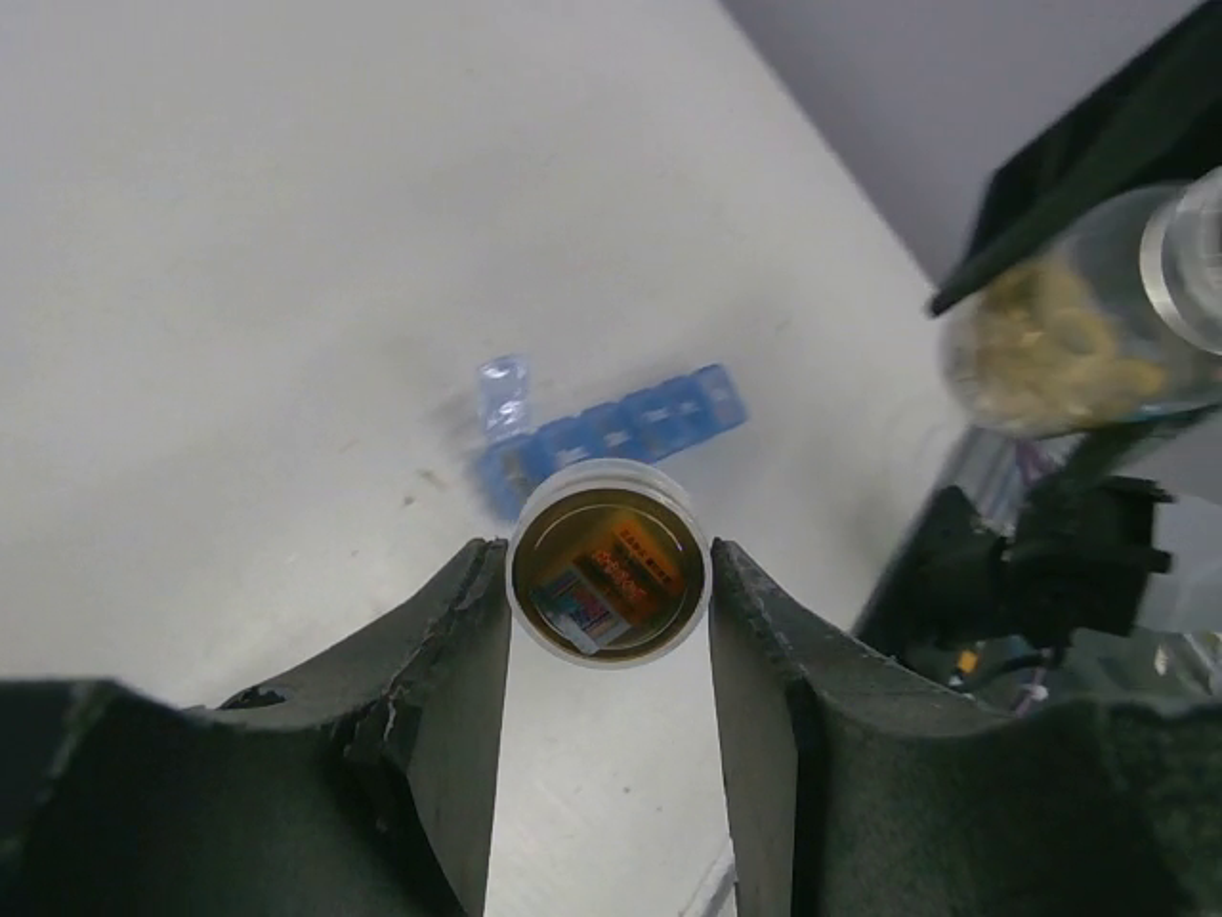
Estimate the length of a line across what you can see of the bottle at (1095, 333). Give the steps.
Real span ≈ 4.6 cm
Opposite edges: (1073, 224), (1114, 423)
Span in the image = sqrt((1114 - 1073)^2 + (423 - 224)^2) = 203 px
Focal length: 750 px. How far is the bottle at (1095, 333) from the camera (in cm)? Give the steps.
Distance = focal length * real span / span in the image = 750 * 4.6 / 203 = 17.0 cm
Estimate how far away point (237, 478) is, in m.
0.311
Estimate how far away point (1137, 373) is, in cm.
15.5
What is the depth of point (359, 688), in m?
0.075
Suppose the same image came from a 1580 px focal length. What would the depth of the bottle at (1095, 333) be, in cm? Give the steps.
Distance = focal length * real span / span in the image = 1580 * 4.6 / 203 = 35.8 cm
